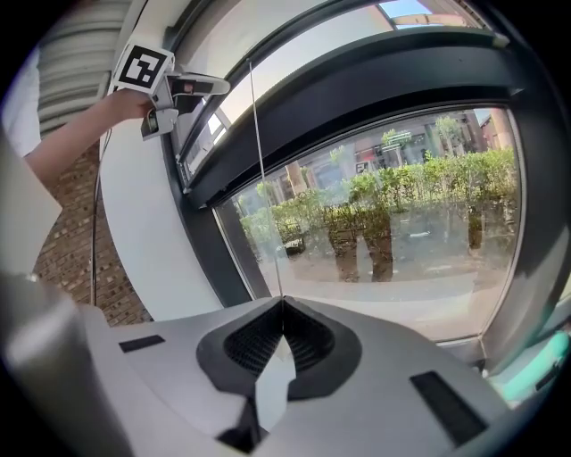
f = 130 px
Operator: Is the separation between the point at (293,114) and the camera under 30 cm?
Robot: yes
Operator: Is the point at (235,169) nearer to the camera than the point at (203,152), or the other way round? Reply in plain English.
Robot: the point at (235,169)
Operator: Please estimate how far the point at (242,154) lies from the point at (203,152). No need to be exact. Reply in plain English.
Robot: 38 cm or so.
